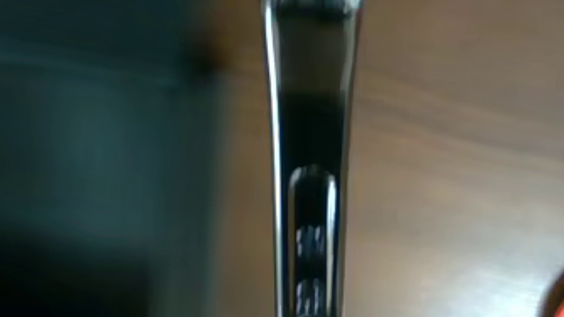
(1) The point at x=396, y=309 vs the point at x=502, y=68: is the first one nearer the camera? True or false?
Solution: false
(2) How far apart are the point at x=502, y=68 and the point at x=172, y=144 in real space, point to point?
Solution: ~17.8 centimetres
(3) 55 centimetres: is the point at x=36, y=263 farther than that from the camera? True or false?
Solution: false
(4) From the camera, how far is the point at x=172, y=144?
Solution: ~30.5 centimetres
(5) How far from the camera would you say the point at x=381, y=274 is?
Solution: ~31.2 centimetres
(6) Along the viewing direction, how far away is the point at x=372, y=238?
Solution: ~30.7 centimetres
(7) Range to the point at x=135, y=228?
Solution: ~32.4 centimetres
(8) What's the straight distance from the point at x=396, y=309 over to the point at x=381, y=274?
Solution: ~2.5 centimetres
